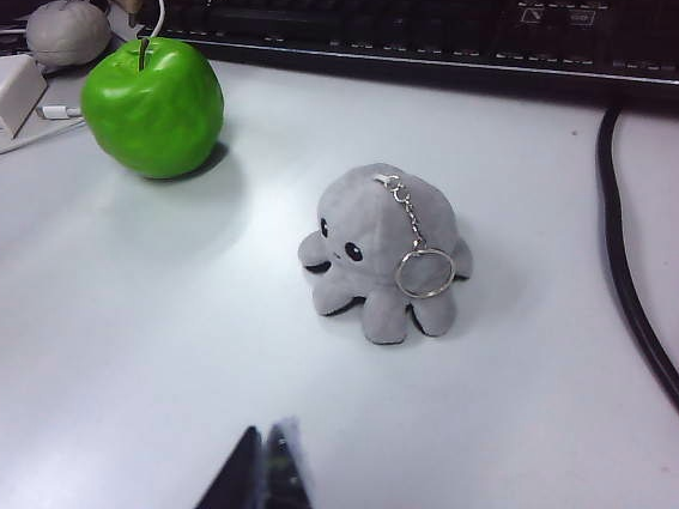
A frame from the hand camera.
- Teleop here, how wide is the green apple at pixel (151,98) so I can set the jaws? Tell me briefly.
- The true width of the green apple at pixel (151,98) is 7.7 cm.
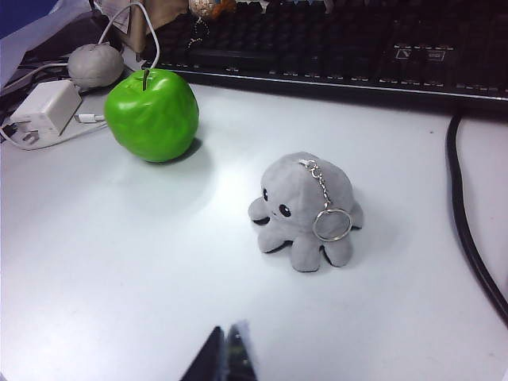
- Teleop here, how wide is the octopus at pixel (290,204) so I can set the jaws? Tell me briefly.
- The true width of the octopus at pixel (290,204) is 6.2 cm.
